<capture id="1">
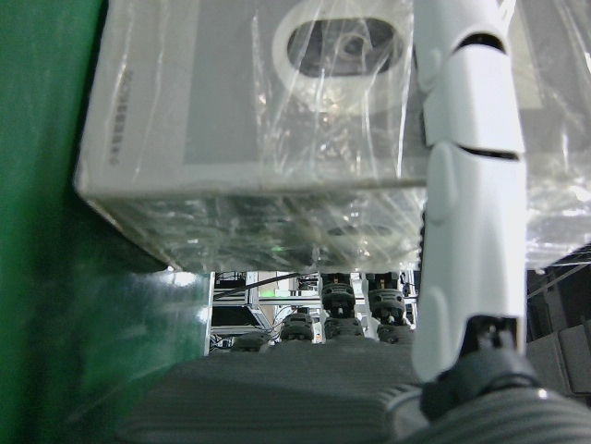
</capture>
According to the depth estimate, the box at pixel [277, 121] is 8.8 cm from the camera.
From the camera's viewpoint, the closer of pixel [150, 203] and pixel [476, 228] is pixel [476, 228].
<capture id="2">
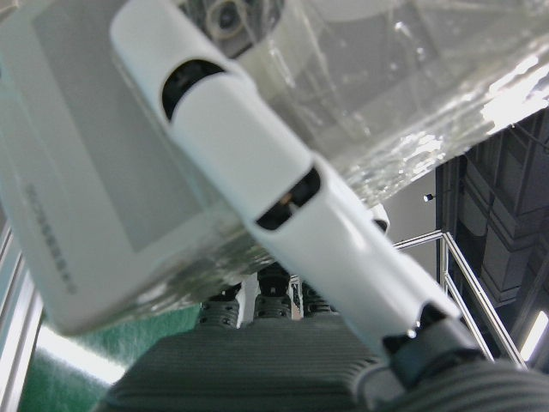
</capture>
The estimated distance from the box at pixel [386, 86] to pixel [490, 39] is 2.2 cm.
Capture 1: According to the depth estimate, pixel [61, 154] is 9.4 cm from the camera.
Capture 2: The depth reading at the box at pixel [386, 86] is 8.3 cm.
